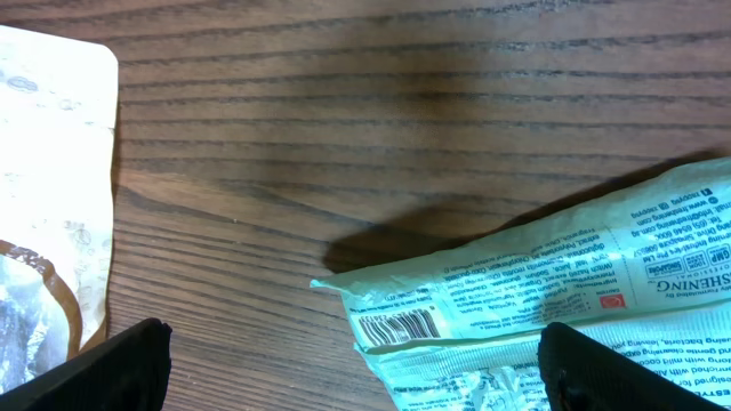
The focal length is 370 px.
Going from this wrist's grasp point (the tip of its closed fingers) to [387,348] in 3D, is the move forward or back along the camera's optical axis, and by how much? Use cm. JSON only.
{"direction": "forward", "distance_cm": 2.7}

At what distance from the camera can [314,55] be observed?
11.3 cm

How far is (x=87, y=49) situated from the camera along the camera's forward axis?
0.411ft

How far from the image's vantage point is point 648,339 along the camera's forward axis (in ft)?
0.32

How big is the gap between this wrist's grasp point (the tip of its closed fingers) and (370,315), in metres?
0.02

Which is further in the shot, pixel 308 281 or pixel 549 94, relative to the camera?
pixel 308 281

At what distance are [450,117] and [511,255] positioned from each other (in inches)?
1.71

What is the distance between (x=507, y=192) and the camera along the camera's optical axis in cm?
11.4

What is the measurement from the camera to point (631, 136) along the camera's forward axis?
0.10 metres

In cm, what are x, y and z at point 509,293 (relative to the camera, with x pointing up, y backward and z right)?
(-2.5, -10.1, 4.0)

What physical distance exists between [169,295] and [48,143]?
7.1 centimetres

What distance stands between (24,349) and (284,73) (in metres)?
0.15

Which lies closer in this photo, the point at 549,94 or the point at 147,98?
the point at 549,94

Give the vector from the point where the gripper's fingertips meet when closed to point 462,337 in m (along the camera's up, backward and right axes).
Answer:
(-0.006, -0.018, 0.031)

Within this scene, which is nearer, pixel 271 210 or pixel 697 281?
pixel 697 281

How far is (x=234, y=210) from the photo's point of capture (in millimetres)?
135

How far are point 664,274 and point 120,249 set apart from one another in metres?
0.18

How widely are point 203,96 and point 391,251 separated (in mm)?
82

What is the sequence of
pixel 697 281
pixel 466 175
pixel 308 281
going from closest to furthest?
pixel 697 281 < pixel 466 175 < pixel 308 281

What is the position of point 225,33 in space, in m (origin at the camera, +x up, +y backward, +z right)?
(0.053, -0.116, -0.043)

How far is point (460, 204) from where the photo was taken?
11.8 cm

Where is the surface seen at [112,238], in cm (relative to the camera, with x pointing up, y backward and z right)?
(-1.4, -14.9, -10.1)

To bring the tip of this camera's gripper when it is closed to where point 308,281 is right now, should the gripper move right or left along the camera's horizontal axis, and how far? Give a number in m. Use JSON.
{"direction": "left", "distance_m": 0.020}

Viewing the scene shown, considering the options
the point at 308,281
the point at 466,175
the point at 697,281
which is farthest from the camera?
the point at 308,281

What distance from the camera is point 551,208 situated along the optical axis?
0.11 m

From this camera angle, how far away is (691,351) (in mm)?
95

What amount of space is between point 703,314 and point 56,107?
20.2 cm
